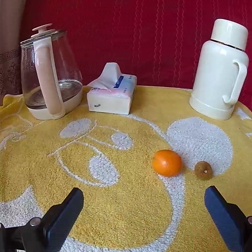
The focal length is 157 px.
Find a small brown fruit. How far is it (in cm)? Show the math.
Position in the image: (203, 170)
Opposite edges: (203, 160), (203, 180)
Size in pixels = 180 - 160 = 20 px
Actual size ≈ 2.7 cm
Distance = focal length × actual size / size in pixels = 157 × 2.7 / 20 = 21.2 cm
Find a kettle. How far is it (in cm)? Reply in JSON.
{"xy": [48, 72], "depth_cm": 19.9}
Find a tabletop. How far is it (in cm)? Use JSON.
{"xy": [18, 154], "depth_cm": 20.8}
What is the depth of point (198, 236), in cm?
15.3
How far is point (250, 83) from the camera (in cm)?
71.0
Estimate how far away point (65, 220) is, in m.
0.076
